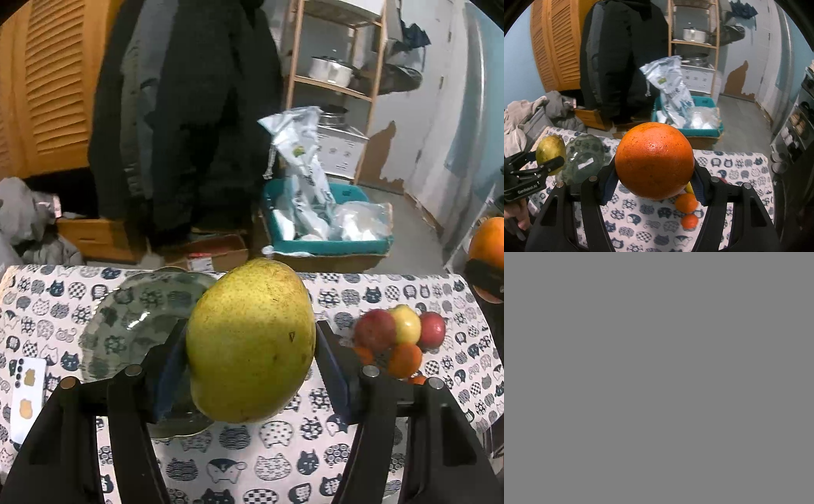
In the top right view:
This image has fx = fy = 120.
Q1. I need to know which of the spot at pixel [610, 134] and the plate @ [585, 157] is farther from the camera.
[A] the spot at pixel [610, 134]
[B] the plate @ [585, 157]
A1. [A] the spot at pixel [610, 134]

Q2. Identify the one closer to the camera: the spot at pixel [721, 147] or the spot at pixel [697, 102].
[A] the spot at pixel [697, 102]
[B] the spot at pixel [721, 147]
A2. [A] the spot at pixel [697, 102]

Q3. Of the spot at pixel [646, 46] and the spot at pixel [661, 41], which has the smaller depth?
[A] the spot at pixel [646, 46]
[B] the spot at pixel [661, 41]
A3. [A] the spot at pixel [646, 46]

